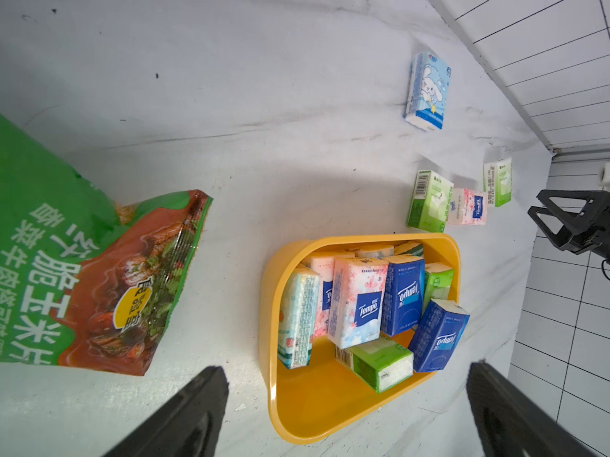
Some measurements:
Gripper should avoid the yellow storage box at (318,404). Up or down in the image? up
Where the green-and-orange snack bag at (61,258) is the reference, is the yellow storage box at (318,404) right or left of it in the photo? right
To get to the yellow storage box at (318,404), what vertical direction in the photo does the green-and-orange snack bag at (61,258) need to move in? down
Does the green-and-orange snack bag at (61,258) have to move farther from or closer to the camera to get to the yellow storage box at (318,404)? farther
